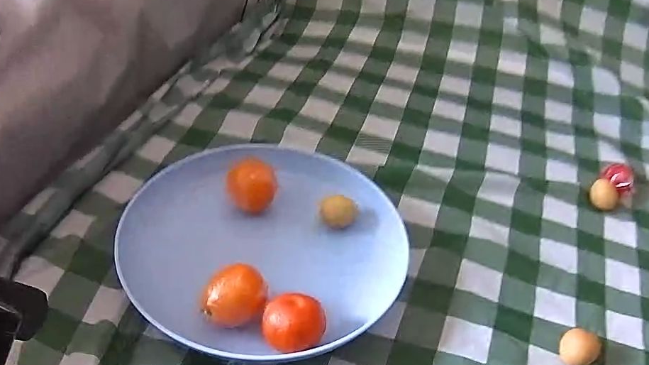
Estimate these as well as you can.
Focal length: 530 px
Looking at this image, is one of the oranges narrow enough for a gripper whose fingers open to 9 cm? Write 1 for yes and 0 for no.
1

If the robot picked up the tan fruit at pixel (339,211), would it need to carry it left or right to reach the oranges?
left

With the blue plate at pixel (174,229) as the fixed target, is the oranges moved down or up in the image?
up

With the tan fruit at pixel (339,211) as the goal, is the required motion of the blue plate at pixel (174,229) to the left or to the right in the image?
right

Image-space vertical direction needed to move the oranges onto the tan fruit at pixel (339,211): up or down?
up

